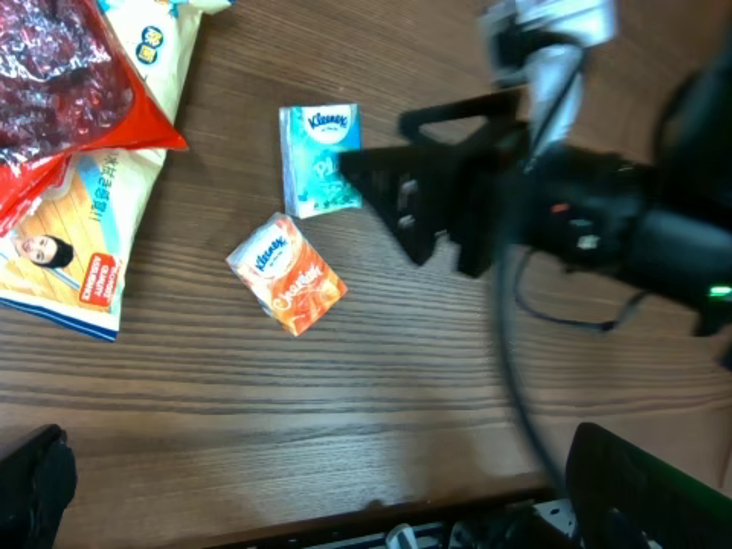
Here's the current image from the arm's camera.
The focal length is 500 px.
Q1. Someone ordered these by distance from the lens, farthest first: the orange Kleenex pack, then the red pouch. Is that correct or wrong?
A1. correct

Q2. Using a camera frame where z increases straight out from the lens, is the z value of the red pouch larger than that of the orange Kleenex pack?
A2. no

Q3. Looking from the camera, should the label 'the red pouch is on the right of the orange Kleenex pack' be rejected?
A3. yes

Q4. Rejecting the object shown higher in the frame, which of the red pouch or the orange Kleenex pack would be chosen?
A4. the orange Kleenex pack

Q5. Which vertical edge of the picture, right or left, is nearest to the red pouch?
A5. left

